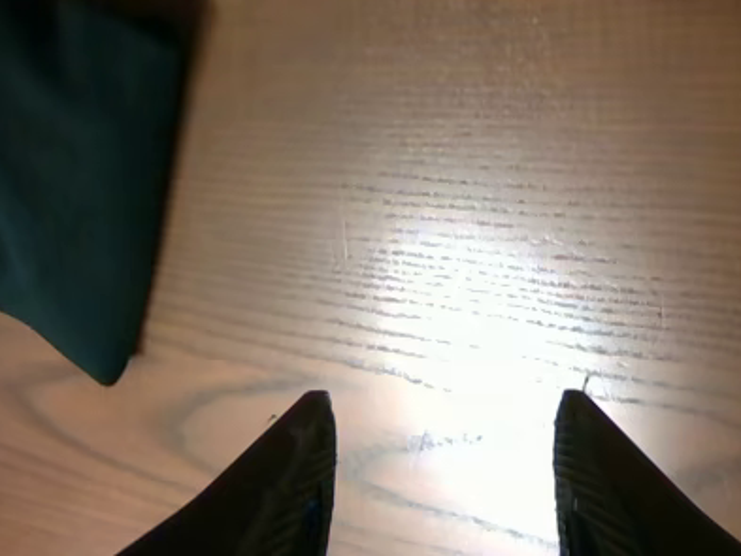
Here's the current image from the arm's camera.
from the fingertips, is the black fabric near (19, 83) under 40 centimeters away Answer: Yes
